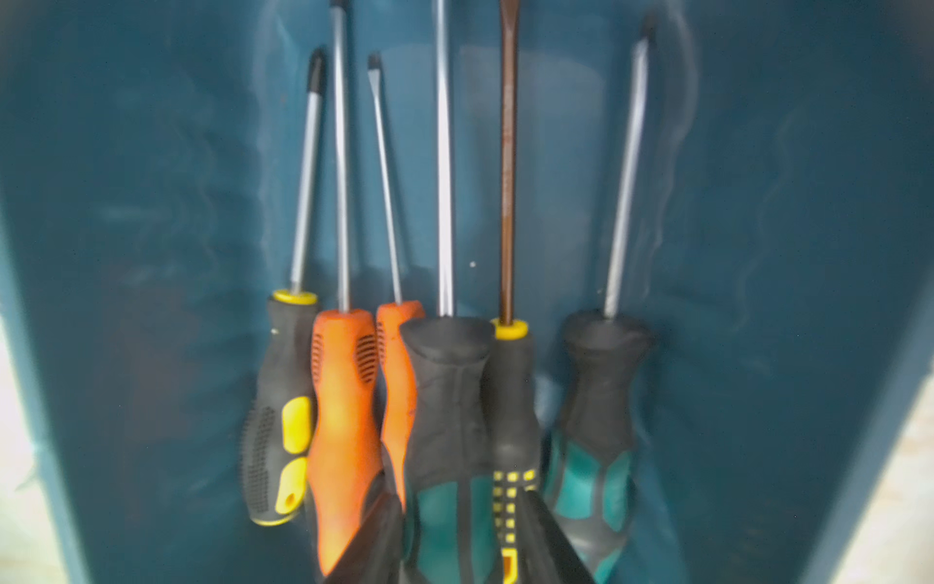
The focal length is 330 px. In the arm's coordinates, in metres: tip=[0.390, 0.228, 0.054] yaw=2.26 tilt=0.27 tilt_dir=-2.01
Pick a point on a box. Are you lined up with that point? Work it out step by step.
Box: at (151, 253)
Where the gripper would land: (462, 496)
Error right in the image ≈ -0.079 m
Error up in the image ≈ 0.065 m
Image right, in the arm's axes = (cos(yaw), sin(yaw)) = (cos(2.26), sin(2.26)) = (-0.636, 0.772)
Image up, in the arm's axes = (-sin(yaw), cos(yaw)) = (-0.772, -0.636)
Move = error right × image right + error up × image up = -0.079 × (-0.636, 0.772) + 0.065 × (-0.772, -0.636) = (0.000, -0.102) m
Goal = tip + move = (0.390, 0.228) + (0.000, -0.102) = (0.390, 0.126) m
Length of the move = √(0.000² + (-0.102)²) = 0.102 m
Lined up (within 0.02 m)? 0.102 ≥ 0.02, so no
